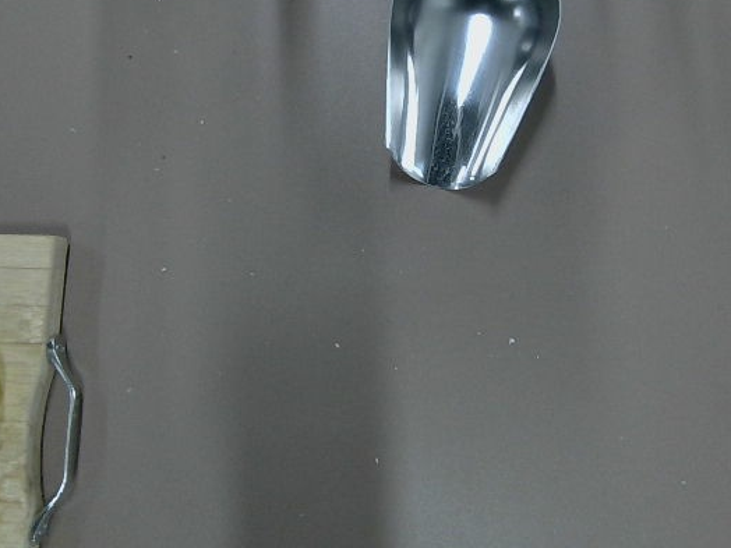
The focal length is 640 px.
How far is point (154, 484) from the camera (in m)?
0.379
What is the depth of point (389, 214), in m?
0.396
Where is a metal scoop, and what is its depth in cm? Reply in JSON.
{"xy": [476, 10], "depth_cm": 38.1}
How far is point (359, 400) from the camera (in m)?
0.379
